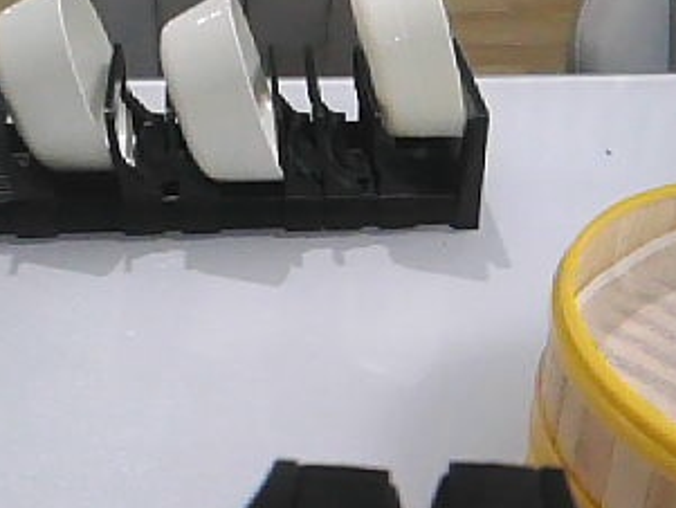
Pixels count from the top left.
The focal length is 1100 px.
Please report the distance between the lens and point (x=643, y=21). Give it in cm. 99.1 centimetres
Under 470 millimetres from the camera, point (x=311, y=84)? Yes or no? No
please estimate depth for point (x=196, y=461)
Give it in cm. 51.1 centimetres
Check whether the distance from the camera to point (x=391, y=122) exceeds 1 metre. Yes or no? No
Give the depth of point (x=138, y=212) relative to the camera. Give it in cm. 66.8 centimetres
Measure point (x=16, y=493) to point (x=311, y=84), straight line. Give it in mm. 377 millimetres
